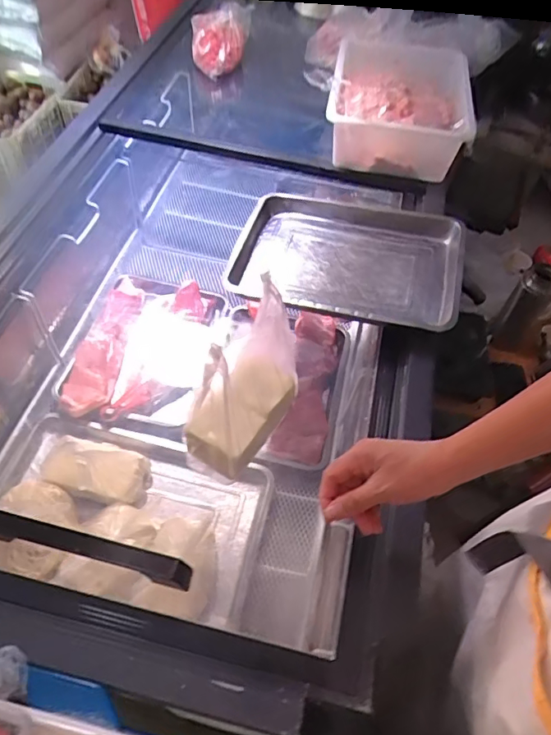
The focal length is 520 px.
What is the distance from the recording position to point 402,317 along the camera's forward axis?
2.830 ft

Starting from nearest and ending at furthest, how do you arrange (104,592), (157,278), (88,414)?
(104,592)
(88,414)
(157,278)

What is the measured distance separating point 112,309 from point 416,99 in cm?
84.6

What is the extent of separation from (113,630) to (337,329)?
874mm

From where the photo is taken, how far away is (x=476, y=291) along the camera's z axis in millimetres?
1058

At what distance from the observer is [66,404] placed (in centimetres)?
105.2

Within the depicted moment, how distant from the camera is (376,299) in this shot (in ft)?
2.988

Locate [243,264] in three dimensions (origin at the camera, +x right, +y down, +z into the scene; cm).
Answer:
(-5.9, -19.0, 96.7)

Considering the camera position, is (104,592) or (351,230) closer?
(104,592)

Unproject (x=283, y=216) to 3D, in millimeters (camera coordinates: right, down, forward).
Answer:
(17, -305, 1054)

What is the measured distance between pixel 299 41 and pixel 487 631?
212.5 centimetres

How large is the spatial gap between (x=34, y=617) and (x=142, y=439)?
19.32 inches

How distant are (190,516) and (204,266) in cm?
75.5

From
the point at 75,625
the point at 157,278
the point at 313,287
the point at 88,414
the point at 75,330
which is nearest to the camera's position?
the point at 75,625

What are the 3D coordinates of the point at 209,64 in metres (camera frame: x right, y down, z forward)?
(-0.181, -0.833, 1.441)

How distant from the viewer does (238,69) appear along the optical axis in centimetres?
153.9

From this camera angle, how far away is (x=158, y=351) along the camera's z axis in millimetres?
1399

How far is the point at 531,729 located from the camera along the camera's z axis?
1.446ft

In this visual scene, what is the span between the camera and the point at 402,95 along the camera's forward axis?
3.779ft

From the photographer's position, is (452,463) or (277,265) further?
(277,265)

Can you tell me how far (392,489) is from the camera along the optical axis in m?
0.532

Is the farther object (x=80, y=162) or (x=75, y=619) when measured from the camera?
(x=80, y=162)

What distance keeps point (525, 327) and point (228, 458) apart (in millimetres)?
935
